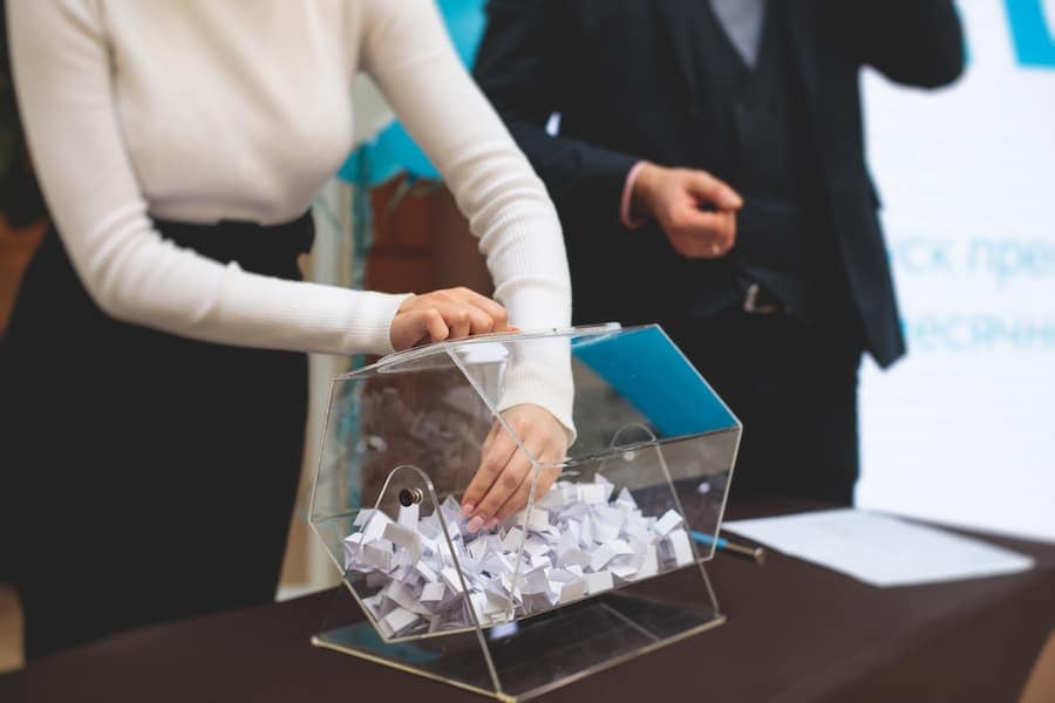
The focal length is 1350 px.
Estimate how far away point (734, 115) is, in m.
1.54
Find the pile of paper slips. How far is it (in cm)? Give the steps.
Pixel: (509, 558)
Endpoints: (347, 574), (687, 532)
Apparent size = √((687 − 347)² + (574 − 532)²) = 343 px
Actual size ≈ 27.0 cm
Distance = focal length × actual size ÷ apparent size = 1350 × 27.0 ÷ 343 = 106.3 cm
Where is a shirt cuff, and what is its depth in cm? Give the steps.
Pixel: (627, 199)
Endpoints: (627, 229), (635, 163)
Apparent size = √((635 − 627)² + (229 − 163)²) = 66 px
Actual size ≈ 7.0 cm
Distance = focal length × actual size ÷ apparent size = 1350 × 7.0 ÷ 66 = 143.2 cm
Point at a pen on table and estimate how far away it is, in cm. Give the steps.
Pixel: (732, 547)
Endpoints: (691, 533), (764, 558)
Apparent size = √((764 − 691)² + (558 − 533)²) = 77 px
Actual size ≈ 7.8 cm
Distance = focal length × actual size ÷ apparent size = 1350 × 7.8 ÷ 77 = 136.8 cm
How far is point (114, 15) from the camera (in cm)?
116.4
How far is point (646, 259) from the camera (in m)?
1.47
